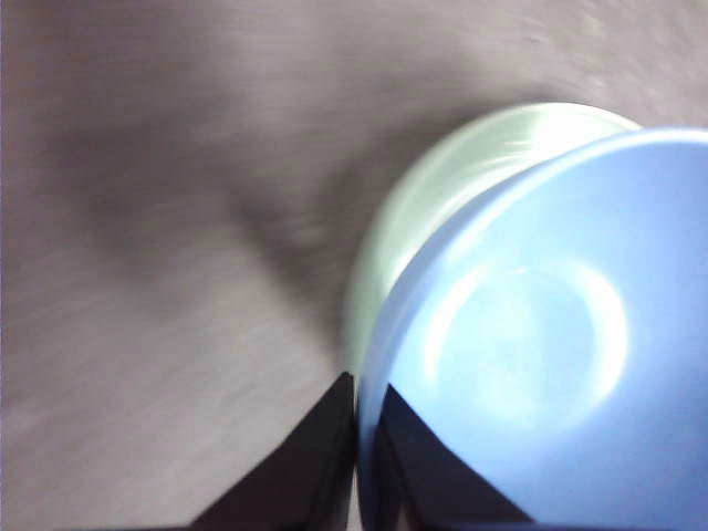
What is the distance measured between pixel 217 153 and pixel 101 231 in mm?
54

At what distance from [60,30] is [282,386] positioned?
16.2 cm

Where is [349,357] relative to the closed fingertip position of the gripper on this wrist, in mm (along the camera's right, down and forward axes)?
(-7, 9, 86)

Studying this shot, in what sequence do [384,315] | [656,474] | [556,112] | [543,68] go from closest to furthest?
[384,315] < [656,474] < [556,112] < [543,68]

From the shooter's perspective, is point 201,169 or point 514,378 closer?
point 514,378

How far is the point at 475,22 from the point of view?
24.1cm

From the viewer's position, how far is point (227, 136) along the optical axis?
20.6cm

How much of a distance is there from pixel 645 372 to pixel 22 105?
245mm

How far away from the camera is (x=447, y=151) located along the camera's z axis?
0.699ft

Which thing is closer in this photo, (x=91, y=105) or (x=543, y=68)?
(x=91, y=105)

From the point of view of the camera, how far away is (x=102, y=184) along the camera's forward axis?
0.631 ft

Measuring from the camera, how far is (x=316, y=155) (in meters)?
0.216

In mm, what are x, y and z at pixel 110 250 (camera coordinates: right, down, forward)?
(-96, -6, 193)

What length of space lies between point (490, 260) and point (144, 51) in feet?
0.510

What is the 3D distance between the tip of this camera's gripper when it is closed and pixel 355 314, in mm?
82

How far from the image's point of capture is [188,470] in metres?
0.197

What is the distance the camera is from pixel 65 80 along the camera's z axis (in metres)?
0.190

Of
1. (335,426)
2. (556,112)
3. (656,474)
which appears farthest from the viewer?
(556,112)

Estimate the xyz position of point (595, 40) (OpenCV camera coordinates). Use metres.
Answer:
(0.120, -0.117, 0.261)

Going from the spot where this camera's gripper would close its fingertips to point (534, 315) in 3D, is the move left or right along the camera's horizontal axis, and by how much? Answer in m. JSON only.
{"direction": "right", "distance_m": 0.059}

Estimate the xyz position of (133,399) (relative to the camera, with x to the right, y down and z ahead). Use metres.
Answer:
(-0.087, 0.051, 0.193)

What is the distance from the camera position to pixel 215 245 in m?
0.203

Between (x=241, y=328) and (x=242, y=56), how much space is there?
0.112 m

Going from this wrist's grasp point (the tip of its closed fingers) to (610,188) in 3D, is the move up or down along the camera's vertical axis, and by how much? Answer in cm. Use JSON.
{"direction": "up", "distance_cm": 5.2}

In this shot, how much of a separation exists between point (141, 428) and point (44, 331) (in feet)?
0.165

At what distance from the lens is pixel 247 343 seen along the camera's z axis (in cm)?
20.6

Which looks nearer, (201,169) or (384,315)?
(384,315)
